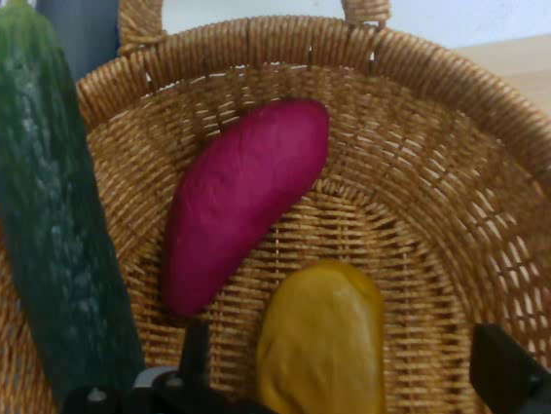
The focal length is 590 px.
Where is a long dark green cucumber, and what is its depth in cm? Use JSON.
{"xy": [50, 224], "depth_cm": 21.0}
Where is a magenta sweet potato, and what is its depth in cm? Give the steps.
Pixel: (239, 199)
Edge pixels: (162, 275), (316, 101)
Span in the image = sqrt((316 - 162)^2 + (275 - 101)^2) = 232 px
True span: about 10.4 cm
Distance from the camera = focal length * true span / span in the image = 590 * 10.4 / 232 = 26.4 cm
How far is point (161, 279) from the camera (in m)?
0.280
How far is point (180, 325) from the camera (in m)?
0.287
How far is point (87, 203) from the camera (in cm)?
21.8
